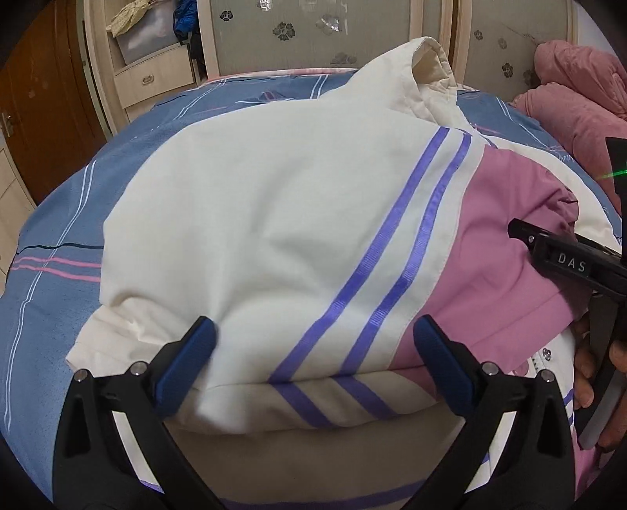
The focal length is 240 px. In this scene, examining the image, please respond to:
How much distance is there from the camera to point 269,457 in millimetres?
78

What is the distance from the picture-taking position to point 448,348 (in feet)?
0.250

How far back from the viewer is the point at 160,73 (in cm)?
63.6

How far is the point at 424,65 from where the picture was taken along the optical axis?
290mm

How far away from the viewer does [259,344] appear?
9.3 centimetres

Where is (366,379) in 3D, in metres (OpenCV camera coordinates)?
(0.023, 0.055, 0.091)

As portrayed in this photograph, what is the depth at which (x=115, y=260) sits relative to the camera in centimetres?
10.4

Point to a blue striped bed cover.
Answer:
(78,220)

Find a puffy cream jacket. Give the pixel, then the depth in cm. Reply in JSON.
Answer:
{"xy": [274, 220], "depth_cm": 10.9}

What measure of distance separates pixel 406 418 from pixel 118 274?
163mm

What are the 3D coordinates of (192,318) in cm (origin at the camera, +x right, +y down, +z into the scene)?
(-5.7, 3.2, 10.2)

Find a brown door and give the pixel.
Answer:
(39, 98)

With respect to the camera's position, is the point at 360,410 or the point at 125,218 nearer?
the point at 360,410

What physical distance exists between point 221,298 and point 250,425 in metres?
0.058

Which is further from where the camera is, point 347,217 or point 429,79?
point 429,79

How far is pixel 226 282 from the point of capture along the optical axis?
0.103 metres

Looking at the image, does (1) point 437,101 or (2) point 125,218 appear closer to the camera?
(2) point 125,218

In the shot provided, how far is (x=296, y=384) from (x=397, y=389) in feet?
0.144

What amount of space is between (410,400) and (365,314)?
0.152 ft

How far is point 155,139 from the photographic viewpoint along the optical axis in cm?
23.5
